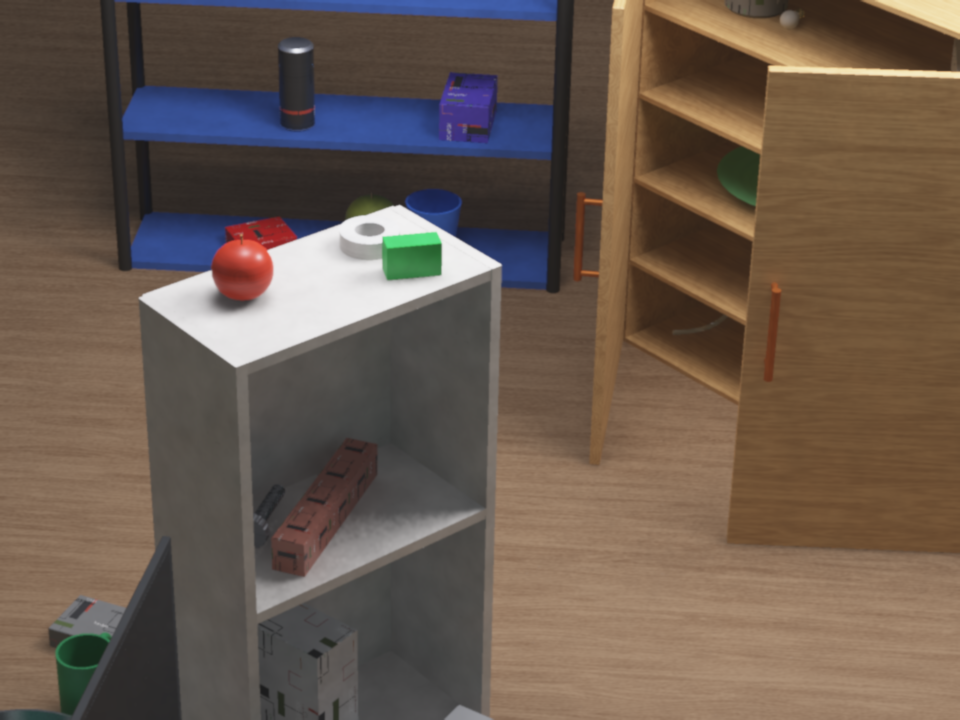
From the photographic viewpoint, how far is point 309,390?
8.161 ft

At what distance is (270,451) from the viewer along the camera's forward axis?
248.7 cm

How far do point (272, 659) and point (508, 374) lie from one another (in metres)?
0.900

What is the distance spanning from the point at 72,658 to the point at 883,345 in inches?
40.75

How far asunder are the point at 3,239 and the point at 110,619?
3.479 feet

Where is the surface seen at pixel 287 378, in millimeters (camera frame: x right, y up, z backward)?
(-204, -20, -2459)

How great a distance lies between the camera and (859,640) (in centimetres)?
281.1

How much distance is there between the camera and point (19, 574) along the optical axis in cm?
289.4

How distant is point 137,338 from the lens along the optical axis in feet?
11.150

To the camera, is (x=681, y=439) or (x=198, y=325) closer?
(x=198, y=325)

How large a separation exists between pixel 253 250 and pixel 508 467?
3.082 feet

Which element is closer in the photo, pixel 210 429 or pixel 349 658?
pixel 210 429

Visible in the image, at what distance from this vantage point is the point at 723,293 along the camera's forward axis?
3264 mm

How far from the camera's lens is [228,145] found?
3.963m

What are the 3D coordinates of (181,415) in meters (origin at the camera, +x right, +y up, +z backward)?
(-0.295, -0.055, -2.289)

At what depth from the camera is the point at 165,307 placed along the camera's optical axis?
2.265m

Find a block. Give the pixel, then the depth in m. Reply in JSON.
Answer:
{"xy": [412, 255], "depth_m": 2.312}

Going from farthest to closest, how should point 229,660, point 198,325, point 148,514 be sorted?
point 148,514 > point 229,660 > point 198,325
